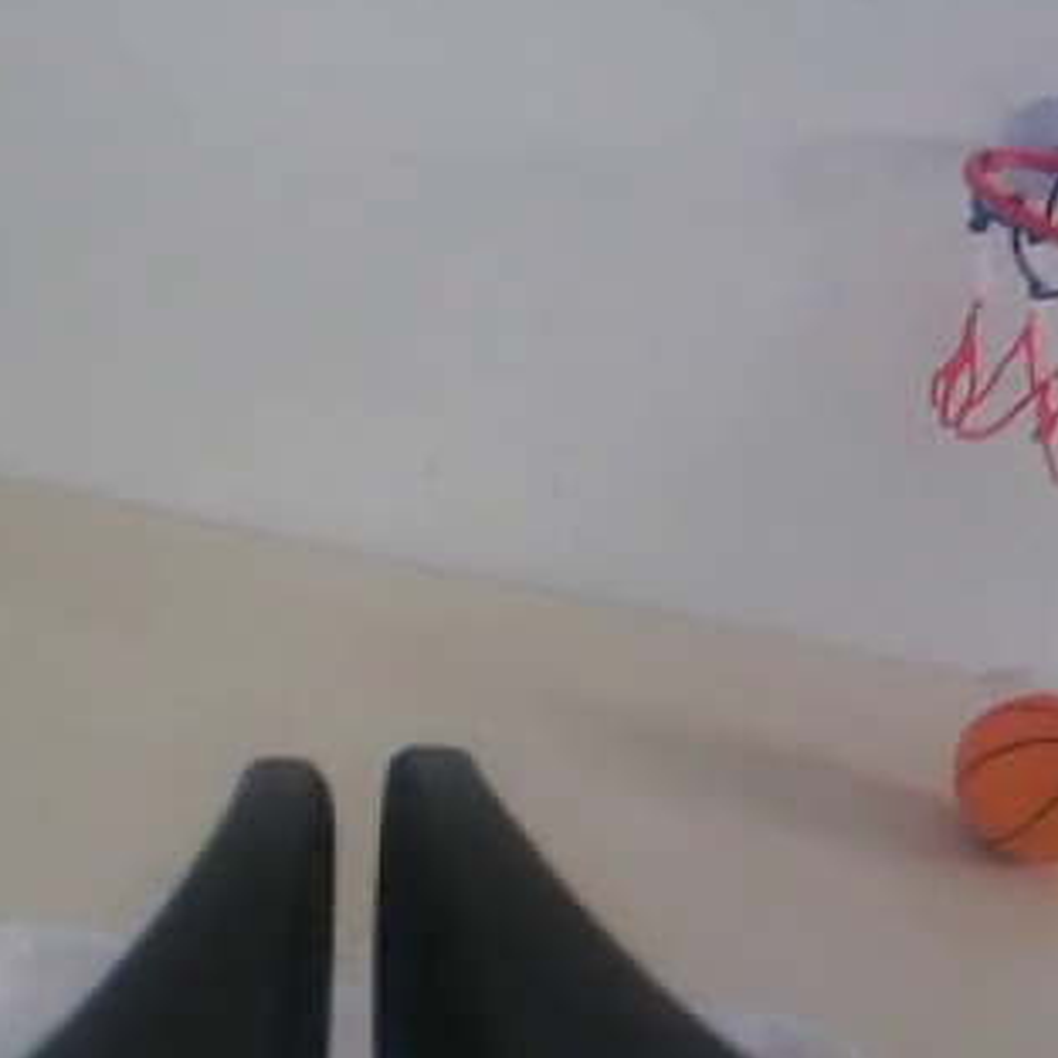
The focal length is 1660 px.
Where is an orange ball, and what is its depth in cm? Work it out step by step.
Position in the image: (1046, 781)
Opposite edges: (1047, 693), (1047, 866)
Apparent size = 866 - 693 = 173 px
Physical size ≈ 6.0 cm
Depth = focal length · physical size / apparent size = 1660 · 6.0 / 173 = 57.6 cm
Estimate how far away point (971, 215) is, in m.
0.652
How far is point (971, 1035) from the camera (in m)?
0.495
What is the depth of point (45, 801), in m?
0.501
